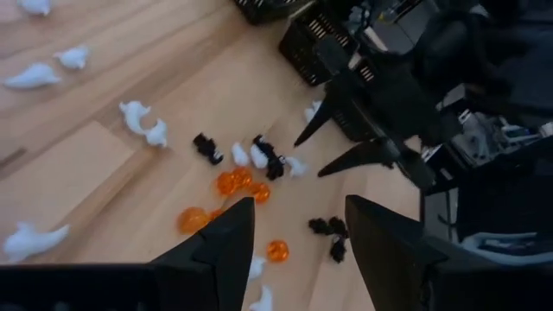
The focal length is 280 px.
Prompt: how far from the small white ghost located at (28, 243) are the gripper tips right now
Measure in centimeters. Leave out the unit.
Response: 18.1

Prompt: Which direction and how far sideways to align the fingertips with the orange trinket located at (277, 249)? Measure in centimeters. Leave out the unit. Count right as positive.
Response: -1.2

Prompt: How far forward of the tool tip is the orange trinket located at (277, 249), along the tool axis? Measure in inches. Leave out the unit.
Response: 5.8

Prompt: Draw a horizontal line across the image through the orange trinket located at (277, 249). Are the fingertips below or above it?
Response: above

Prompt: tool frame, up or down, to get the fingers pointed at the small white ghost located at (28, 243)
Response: down

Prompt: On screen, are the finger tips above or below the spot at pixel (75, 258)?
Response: above

